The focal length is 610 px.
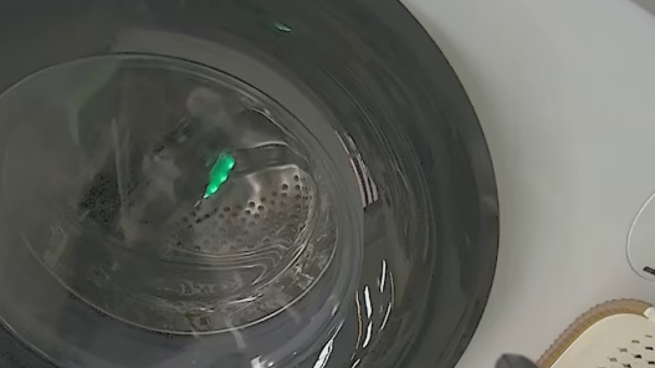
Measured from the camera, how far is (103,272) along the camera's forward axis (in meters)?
0.499

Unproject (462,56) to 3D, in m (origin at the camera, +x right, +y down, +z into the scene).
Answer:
(0.086, -0.080, 0.405)

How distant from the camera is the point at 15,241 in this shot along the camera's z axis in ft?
1.526

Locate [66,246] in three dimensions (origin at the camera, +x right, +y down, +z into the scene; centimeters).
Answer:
(-20.3, 5.0, 48.2)

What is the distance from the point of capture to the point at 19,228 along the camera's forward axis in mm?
462

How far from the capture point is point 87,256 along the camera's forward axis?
49.1 cm

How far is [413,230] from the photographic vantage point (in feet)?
1.385

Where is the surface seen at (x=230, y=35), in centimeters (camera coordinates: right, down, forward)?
(-5.7, -8.5, 37.6)

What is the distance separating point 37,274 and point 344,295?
0.239m

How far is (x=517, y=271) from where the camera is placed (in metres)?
0.484

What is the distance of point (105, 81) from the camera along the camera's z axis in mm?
419

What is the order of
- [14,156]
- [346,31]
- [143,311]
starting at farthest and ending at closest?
[143,311] → [14,156] → [346,31]

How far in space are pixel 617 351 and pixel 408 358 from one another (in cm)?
17.2

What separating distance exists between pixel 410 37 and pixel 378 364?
0.251 m

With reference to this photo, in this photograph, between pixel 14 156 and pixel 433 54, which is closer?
pixel 433 54

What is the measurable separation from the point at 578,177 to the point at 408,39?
0.610 feet

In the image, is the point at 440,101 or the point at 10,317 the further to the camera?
the point at 10,317

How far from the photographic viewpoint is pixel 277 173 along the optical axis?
0.474 meters

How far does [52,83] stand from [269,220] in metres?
0.179

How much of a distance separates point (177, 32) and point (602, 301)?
1.286 feet

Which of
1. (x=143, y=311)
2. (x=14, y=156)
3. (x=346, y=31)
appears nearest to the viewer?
(x=346, y=31)

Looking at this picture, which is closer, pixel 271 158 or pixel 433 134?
pixel 433 134

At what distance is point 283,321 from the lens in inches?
20.41
